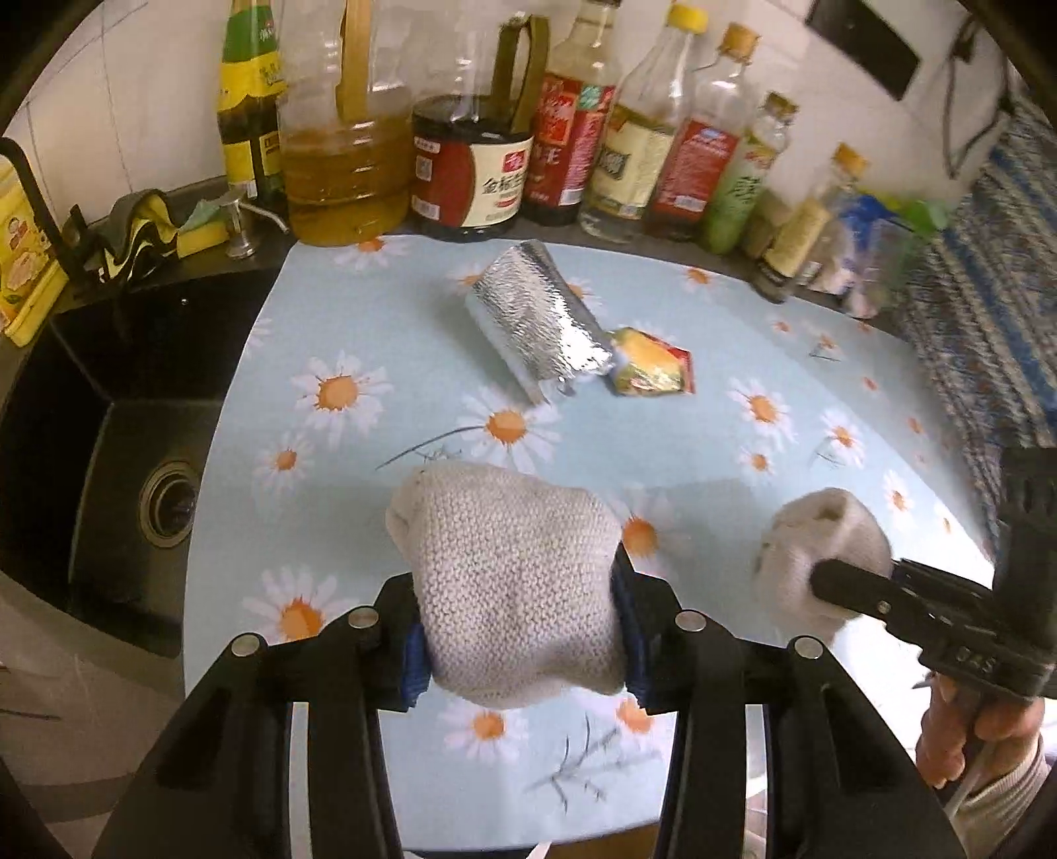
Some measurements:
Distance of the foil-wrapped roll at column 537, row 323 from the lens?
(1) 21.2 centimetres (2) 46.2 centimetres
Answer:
1
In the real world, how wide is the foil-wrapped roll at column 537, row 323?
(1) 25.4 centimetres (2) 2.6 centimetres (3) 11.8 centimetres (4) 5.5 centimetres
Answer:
4
